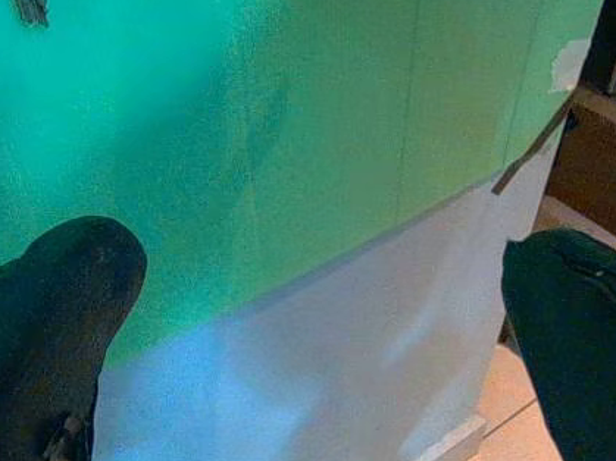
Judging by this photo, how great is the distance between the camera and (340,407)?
610 millimetres

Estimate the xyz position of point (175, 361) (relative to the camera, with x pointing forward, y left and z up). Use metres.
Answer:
(0.399, 0.089, -0.088)

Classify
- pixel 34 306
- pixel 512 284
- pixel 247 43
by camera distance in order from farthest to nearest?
pixel 247 43, pixel 512 284, pixel 34 306

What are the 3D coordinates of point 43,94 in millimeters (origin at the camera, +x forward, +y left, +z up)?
(237, 109, 56)

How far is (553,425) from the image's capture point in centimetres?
8.6

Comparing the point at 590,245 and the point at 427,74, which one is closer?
the point at 590,245

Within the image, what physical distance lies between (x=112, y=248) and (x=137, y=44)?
0.187m

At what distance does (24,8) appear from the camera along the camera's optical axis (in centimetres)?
21.1

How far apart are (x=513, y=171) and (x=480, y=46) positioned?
160mm

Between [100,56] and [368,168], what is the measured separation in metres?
0.201

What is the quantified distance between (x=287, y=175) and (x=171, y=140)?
85mm

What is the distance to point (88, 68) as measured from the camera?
0.795 ft

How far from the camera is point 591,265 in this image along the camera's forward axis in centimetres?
8.4

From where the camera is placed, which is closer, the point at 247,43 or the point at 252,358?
the point at 247,43

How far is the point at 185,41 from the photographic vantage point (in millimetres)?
263

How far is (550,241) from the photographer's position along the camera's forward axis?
9.3 centimetres

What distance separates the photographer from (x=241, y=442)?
0.526 m

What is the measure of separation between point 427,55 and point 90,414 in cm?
32.8

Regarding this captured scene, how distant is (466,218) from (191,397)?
0.271 metres

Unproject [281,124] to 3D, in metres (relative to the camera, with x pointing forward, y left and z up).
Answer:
(0.327, 0.015, 0.059)

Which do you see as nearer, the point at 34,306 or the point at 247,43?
the point at 34,306

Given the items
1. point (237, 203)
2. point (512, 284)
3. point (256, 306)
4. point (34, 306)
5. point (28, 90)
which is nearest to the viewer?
point (34, 306)

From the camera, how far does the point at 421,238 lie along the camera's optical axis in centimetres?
49.7
